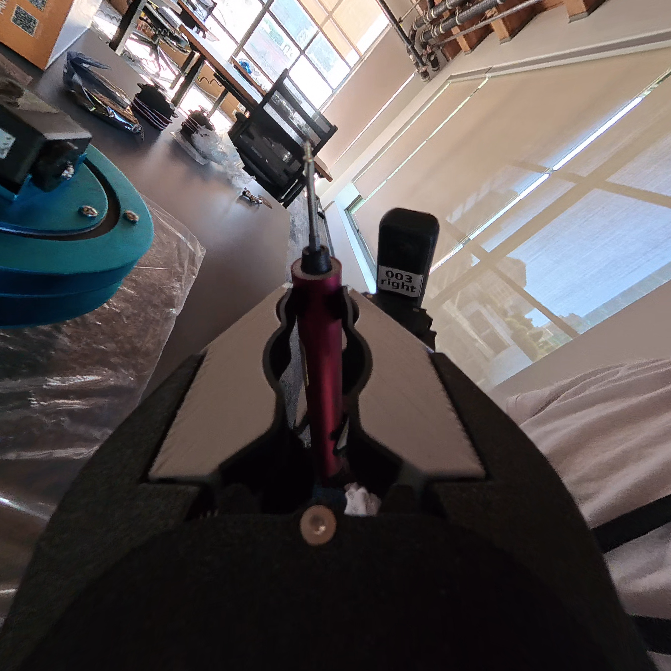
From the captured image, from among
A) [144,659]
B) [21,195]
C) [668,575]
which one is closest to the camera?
[144,659]

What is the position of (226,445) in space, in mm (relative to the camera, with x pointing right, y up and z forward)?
(-23, -23, 68)

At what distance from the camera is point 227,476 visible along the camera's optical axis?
6.4cm

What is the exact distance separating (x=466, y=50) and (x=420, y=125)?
131.6cm

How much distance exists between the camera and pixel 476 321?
198.4 centimetres

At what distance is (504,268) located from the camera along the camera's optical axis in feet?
6.70

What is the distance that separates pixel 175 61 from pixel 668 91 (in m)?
4.83

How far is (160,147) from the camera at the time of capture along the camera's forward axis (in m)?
0.40

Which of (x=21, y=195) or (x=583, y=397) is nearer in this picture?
(x=21, y=195)

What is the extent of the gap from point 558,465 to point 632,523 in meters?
0.06

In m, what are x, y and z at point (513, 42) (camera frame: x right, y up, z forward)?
(2.027, 3.384, 3.587)

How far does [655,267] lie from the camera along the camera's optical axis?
1.41m

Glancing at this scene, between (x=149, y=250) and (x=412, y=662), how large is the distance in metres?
0.29

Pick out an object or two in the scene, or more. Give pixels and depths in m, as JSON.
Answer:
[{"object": "screwdriver", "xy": [319, 369], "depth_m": 0.151}, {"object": "blue robot chassis", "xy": [43, 249], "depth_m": 0.100}, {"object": "small screw", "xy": [307, 153], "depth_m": 0.123}]

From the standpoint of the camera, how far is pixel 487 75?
371.4 centimetres

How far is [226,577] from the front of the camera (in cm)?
4.7

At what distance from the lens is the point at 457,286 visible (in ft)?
7.42

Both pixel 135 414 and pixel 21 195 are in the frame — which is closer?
pixel 135 414
